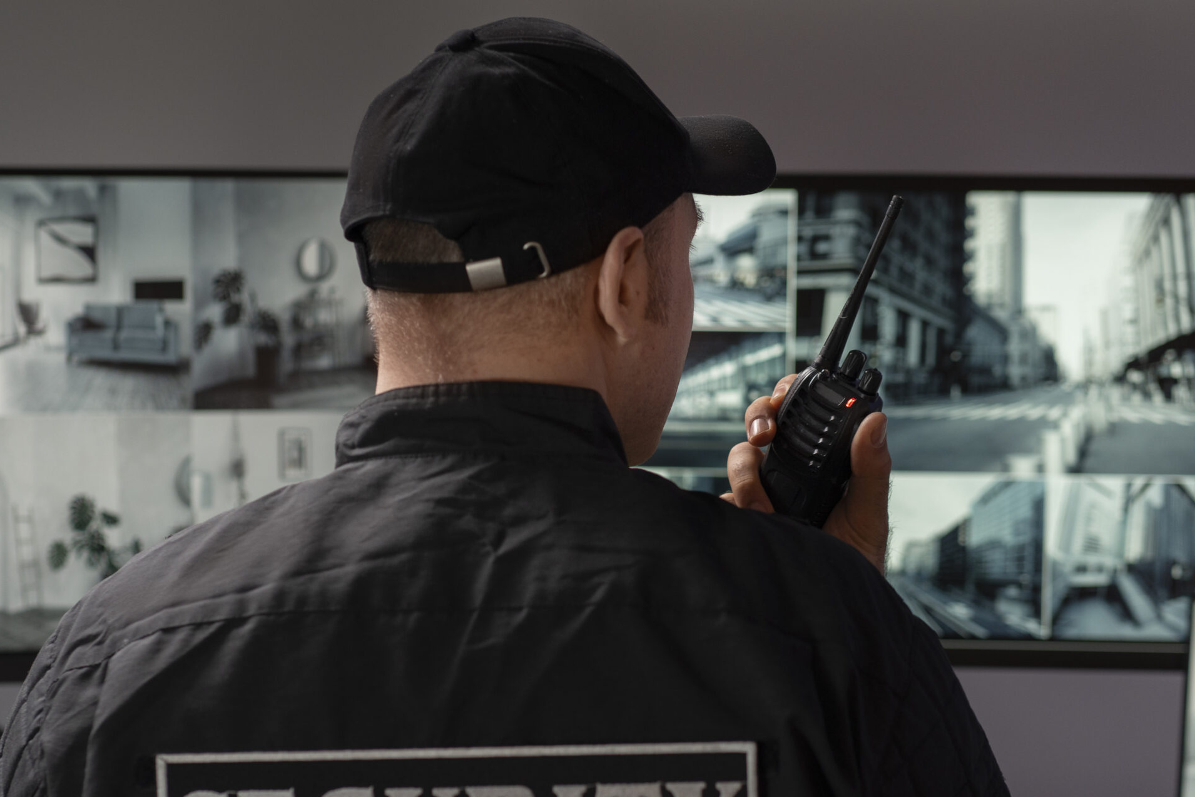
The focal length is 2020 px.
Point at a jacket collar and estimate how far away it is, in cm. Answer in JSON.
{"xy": [482, 423], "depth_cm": 95.6}
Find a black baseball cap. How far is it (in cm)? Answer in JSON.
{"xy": [530, 156], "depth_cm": 94.9}
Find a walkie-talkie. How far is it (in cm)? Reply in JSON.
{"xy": [826, 412], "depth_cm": 126.0}
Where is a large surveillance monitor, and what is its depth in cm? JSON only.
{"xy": [1038, 388], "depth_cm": 175.1}
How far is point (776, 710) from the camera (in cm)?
90.1
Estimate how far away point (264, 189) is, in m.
1.680
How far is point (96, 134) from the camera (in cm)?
191.9
